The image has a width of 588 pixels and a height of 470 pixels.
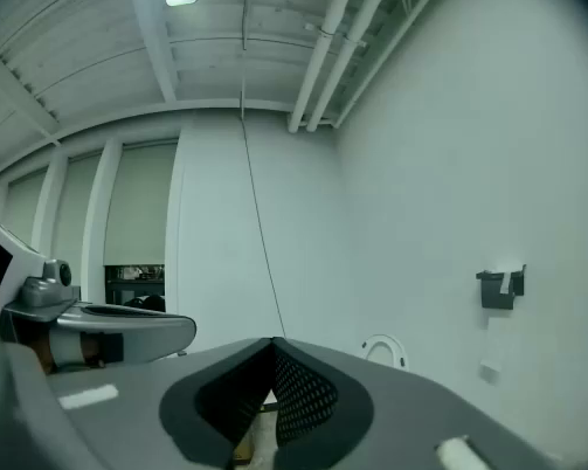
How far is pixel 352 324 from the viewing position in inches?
54.52

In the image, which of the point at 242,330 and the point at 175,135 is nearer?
the point at 242,330

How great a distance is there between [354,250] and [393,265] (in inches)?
17.91

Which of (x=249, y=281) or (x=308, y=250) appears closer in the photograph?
(x=249, y=281)

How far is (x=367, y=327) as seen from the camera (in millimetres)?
1278

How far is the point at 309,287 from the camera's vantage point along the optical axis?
1.37m

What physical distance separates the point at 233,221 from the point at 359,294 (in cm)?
120.5

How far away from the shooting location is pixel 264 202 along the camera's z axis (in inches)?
57.29

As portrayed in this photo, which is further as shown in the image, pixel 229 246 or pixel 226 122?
pixel 226 122

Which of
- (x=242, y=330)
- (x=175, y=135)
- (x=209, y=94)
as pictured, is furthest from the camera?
(x=175, y=135)

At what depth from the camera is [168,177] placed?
144.1cm

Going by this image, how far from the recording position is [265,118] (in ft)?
5.59

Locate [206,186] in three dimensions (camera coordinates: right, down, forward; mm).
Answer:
(-716, -417, 1355)

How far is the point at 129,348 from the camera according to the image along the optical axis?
69 mm

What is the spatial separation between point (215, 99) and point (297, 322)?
2.05 metres

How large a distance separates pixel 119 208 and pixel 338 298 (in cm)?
218.5

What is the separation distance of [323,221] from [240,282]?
860mm

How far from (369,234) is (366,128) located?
0.86 metres

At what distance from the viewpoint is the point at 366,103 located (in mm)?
1275

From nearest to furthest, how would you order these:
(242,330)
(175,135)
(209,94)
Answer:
(242,330) → (209,94) → (175,135)

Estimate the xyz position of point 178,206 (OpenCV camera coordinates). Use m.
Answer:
(-0.918, -0.249, 1.250)

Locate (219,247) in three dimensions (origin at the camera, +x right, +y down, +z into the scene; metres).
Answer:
(-0.567, 0.087, 1.271)

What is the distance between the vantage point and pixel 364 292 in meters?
1.37
